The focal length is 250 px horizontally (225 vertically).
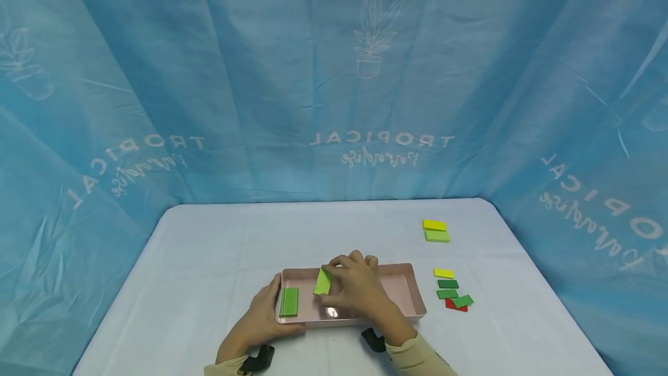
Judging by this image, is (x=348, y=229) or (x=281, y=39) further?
(x=348, y=229)

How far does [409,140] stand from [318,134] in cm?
23.8

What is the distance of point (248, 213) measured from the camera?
0.73 meters

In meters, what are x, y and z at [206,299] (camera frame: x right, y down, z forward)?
(-0.280, 0.277, 0.549)

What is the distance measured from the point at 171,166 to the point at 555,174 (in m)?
0.93

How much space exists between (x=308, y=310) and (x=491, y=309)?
0.40 meters

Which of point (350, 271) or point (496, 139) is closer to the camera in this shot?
point (350, 271)

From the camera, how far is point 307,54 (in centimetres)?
48.4

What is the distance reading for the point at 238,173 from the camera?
680mm

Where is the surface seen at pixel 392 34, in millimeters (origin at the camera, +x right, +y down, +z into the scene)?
(118, -333, 486)

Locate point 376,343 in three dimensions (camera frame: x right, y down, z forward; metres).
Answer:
(0.080, 0.315, 0.449)

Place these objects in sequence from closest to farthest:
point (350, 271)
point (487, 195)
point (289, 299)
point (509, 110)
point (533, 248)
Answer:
point (350, 271) < point (289, 299) < point (509, 110) < point (533, 248) < point (487, 195)

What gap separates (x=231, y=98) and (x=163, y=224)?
1.449 feet

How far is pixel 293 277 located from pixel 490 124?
635 millimetres

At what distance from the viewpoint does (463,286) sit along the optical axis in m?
0.58

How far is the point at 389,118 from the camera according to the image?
618 mm

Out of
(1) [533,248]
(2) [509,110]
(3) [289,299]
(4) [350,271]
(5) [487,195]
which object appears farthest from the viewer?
(5) [487,195]

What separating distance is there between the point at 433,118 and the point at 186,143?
595 millimetres

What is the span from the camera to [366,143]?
667 mm

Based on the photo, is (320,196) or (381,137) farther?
(320,196)

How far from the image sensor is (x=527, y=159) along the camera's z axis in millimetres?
648

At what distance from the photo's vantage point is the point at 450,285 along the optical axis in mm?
580

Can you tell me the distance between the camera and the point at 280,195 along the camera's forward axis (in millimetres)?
749
